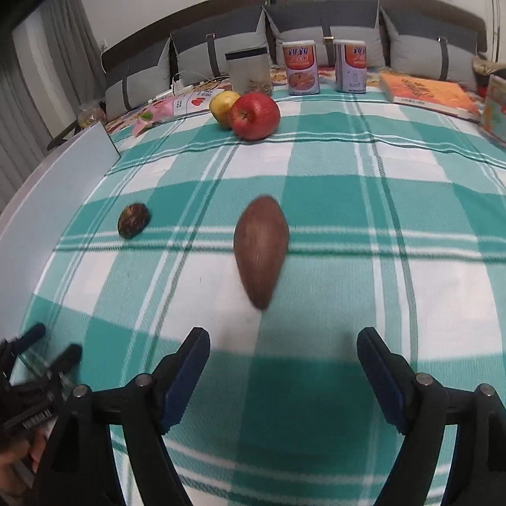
The long brown pointed fruit: how wide? In centimetres, please. Return JSON.
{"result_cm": 3.5}
How far is the orange book from where the picture was taken? In centimetres, please. Return JSON.
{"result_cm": 31.8}
What's the z-distance of the long brown pointed fruit from the camera? In centimetres, please. Return JSON.
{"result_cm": 15.0}
